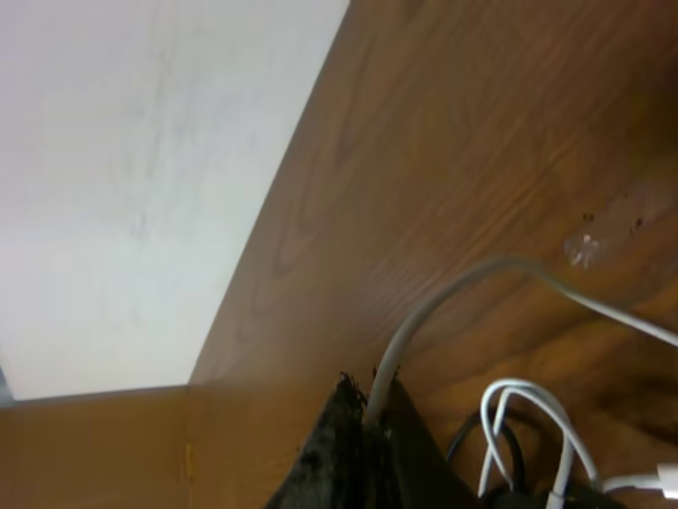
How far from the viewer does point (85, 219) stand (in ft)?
1.831

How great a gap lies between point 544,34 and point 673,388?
6.32 inches

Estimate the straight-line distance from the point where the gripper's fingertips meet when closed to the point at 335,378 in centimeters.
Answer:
30.9

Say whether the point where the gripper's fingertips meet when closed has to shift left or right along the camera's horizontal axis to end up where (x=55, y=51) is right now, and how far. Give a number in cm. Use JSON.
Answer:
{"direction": "left", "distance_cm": 23.7}

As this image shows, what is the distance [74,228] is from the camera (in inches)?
22.30

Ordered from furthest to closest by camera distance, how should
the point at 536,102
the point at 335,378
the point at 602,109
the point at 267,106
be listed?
the point at 267,106, the point at 335,378, the point at 536,102, the point at 602,109

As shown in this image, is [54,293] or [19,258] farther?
[54,293]

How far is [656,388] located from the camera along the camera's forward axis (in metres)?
0.162

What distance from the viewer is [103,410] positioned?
102.5cm

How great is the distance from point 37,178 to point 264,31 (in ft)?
0.954

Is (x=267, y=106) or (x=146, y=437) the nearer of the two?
(x=267, y=106)

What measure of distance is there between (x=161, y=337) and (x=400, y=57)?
0.726 meters

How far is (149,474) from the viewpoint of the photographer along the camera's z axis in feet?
3.261

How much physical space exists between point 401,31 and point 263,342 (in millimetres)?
399

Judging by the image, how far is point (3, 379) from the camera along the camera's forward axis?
890 mm

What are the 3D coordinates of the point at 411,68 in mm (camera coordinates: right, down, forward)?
(49, -125, 307)

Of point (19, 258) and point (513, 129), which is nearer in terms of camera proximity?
point (513, 129)

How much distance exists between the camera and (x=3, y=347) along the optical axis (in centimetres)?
78.3

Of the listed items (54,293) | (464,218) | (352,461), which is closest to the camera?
(352,461)

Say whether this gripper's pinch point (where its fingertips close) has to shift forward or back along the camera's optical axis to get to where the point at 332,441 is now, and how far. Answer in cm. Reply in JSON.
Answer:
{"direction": "back", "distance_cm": 2.3}

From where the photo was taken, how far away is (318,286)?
432 mm

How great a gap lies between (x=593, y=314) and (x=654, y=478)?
0.203ft

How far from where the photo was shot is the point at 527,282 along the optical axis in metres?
0.215

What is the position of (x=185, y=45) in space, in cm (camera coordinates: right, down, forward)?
(-13.3, -18.1, 40.0)

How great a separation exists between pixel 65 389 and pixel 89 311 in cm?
36.6

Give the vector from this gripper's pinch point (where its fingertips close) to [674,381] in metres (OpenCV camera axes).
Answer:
(0.115, 0.010, 0.061)

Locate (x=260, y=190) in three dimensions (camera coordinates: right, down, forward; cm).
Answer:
(-9.7, -8.0, 57.6)
